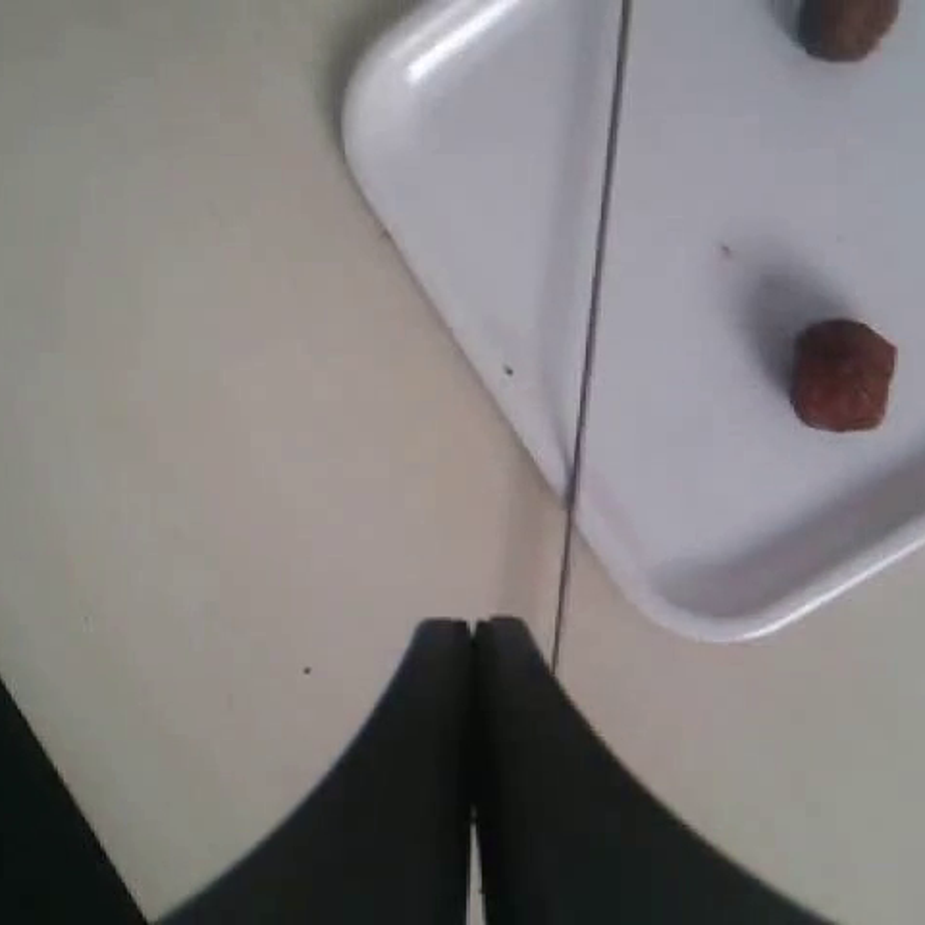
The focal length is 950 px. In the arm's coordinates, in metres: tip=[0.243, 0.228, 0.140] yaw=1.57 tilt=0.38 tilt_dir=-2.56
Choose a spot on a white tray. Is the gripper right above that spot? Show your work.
White tray: pixel (897, 191)
Going straight down, the gripper lands at: (573, 528)
Gap right in the image ≈ 0.082 m
Gap up in the image ≈ 0.094 m
Image right, in the arm's axes = (cos(yaw), sin(yaw)) = (cos(1.57), sin(1.57)) = (0.001, 1.000)
Image up, in the arm's axes = (-sin(yaw), cos(yaw)) = (-1.000, 0.001)
Move = gap right × image right + gap up × image up = 0.082 × (0.001, 1.000) + 0.094 × (-1.000, 0.001) = (-0.094, 0.082) m
Goal = tip + move = (0.243, 0.228) + (-0.094, 0.082) = (0.149, 0.310) m
Distance to move = √((-0.094)² + 0.082²) = 0.125 m
Lined up (within 0.02 m)? 0.125 ≥ 0.02, so no
